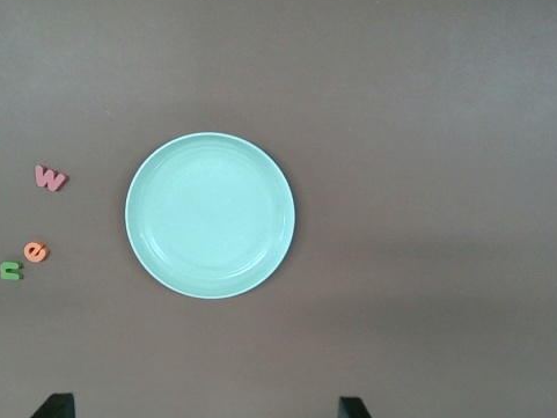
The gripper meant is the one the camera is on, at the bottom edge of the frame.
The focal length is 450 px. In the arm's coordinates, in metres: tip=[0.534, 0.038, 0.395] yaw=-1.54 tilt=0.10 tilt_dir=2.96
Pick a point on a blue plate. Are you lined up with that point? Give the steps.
Blue plate: at (210, 202)
Going straight down, the gripper lands at: (234, 223)
Gap right in the image ≈ -0.029 m
Gap up in the image ≈ 0.027 m
Image right, in the arm's axes = (cos(yaw), sin(yaw)) = (cos(-1.54), sin(-1.54)) = (0.031, -1.000)
Image up, in the arm's axes = (-sin(yaw), cos(yaw)) = (1.000, 0.031)
Move = gap right × image right + gap up × image up = -0.029 × (0.031, -1.000) + 0.027 × (1.000, 0.031) = (0.026, 0.030) m
Target = tip + move = (0.534, 0.038) + (0.026, 0.030) = (0.560, 0.068) m
Distance to move = √(0.026² + 0.030²) = 0.040 m
Lined up (within 0.02 m)? 0.040 ≥ 0.02, so no
